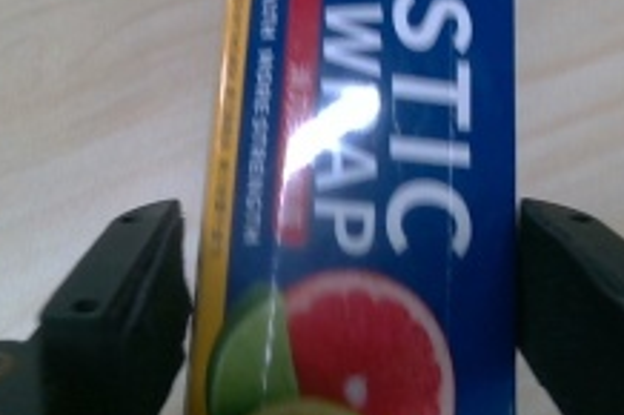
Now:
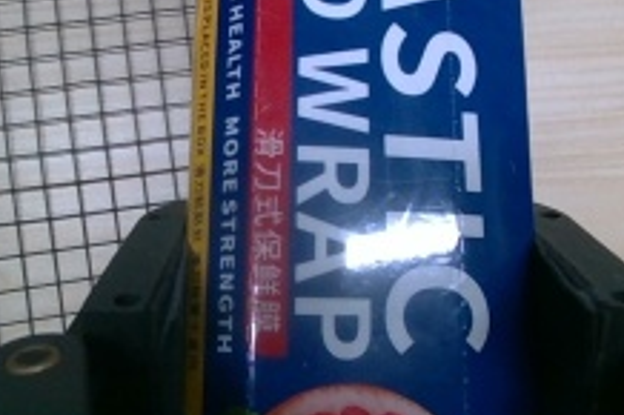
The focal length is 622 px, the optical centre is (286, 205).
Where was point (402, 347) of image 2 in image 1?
moved
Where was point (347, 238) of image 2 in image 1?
moved
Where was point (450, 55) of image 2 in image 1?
moved
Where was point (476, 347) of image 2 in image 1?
moved
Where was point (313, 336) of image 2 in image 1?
moved
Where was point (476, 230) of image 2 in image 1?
moved
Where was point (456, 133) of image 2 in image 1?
moved
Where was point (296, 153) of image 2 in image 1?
moved
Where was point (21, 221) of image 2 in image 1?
out of view
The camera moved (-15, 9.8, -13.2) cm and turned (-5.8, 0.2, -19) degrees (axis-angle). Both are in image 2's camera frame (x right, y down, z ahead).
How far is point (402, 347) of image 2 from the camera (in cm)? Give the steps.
Same point in image 1: it moved, so can't triangulate
Depth: about 7.8 cm
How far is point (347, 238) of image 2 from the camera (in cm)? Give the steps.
Same point in image 1: it moved, so can't triangulate
Depth: about 8.0 cm
